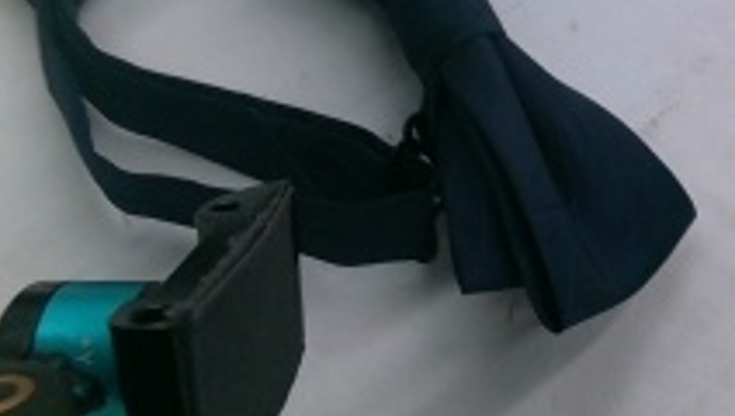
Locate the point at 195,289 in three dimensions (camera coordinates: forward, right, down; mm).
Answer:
(75, -16, 8)

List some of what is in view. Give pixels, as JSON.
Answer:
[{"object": "dark navy bow tie", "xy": [507, 109]}]

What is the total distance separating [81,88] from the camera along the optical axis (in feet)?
0.455

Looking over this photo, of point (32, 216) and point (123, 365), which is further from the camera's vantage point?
point (32, 216)

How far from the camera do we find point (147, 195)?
0.135m

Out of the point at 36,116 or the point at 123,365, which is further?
the point at 36,116

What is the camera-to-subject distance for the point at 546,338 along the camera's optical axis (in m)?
0.137

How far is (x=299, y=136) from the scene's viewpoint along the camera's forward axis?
0.437ft

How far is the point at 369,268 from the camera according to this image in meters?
0.139

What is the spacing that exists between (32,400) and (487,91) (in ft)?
0.271

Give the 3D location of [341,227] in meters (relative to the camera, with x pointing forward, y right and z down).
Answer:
(0.127, -0.004, 0.003)

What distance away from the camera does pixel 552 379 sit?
13.4 cm

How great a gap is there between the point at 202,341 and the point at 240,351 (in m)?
0.010

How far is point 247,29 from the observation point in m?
0.154

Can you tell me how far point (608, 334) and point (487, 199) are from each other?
40 mm

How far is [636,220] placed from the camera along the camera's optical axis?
13.1 centimetres

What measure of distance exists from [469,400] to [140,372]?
7.6 centimetres
